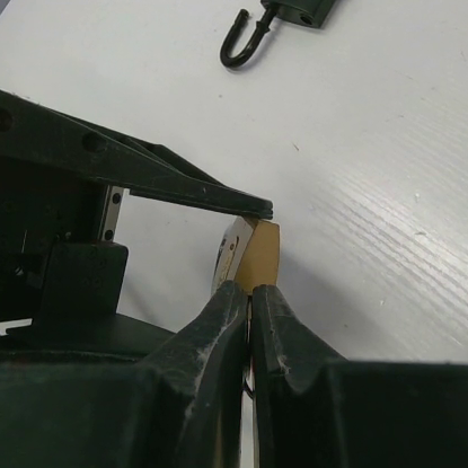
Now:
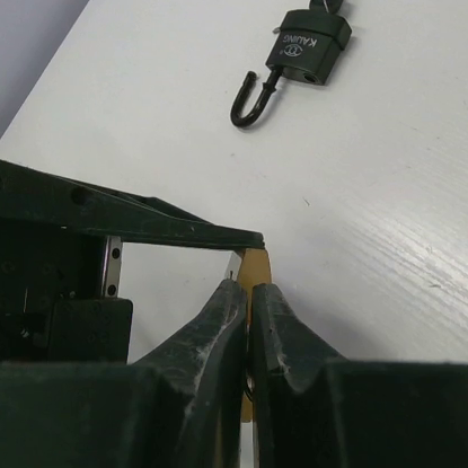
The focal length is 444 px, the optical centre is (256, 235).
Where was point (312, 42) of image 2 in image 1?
out of view
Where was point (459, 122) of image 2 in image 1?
[455, 73]
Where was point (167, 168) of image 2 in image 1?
[150, 107]
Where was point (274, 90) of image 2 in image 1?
[268, 31]
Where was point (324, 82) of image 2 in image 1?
[320, 26]
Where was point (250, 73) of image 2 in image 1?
[243, 12]
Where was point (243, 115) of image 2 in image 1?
[233, 55]
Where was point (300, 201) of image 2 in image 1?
[289, 146]
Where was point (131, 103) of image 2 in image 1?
[111, 37]
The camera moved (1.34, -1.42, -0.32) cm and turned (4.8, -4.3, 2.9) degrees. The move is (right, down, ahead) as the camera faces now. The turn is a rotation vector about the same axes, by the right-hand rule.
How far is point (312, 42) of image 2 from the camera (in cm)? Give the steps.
Match in image 1: out of view, so can't triangulate
Depth ≈ 33.4 cm
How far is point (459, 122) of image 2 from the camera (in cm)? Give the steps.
Match in image 1: (455, 73)
Lens distortion: small
Corrected for the turn = (455, 73) rotated by (-4.8, 4.3, -2.9) degrees = (482, 98)
Parallax in y = 98 - 122 = -24 px
Pixels from centre = 98 - 235 = -137 px
Depth = (focal length × move down - pixels from centre × move ahead) / parallax = (444 × (-1.42) - (-137) × (-0.32)) / (-24) = (-630.48 - 43.84) / (-24) = -674.32 / (-24) = 28.1 cm
